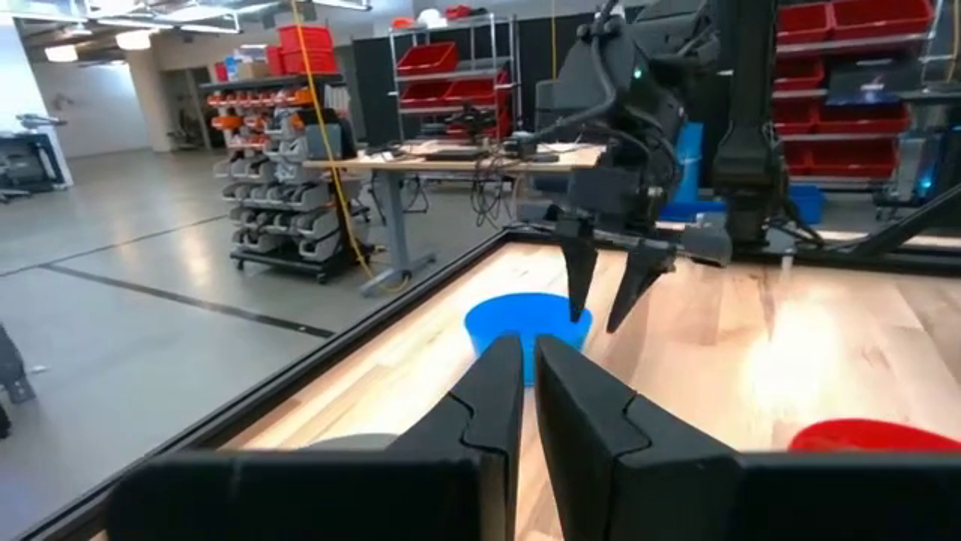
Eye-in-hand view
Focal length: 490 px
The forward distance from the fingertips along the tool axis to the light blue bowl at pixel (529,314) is 0.364 m.
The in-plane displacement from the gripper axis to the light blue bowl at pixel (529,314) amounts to 0.035 m to the right and 0.156 m down.
